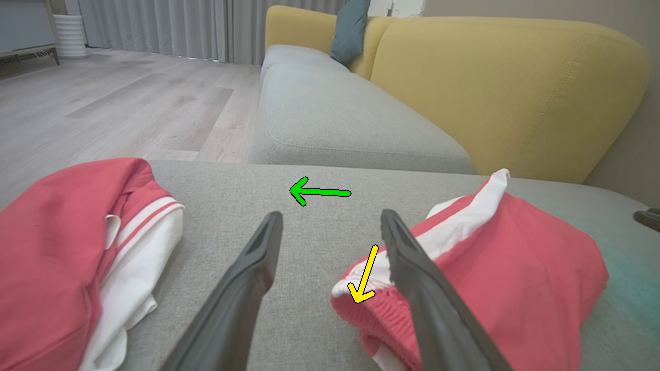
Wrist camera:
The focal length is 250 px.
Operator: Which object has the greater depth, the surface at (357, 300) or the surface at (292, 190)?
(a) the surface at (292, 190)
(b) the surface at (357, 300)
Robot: (a) the surface at (292, 190)
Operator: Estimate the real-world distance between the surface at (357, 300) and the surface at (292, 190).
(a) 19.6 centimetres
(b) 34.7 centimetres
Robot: (a) 19.6 centimetres
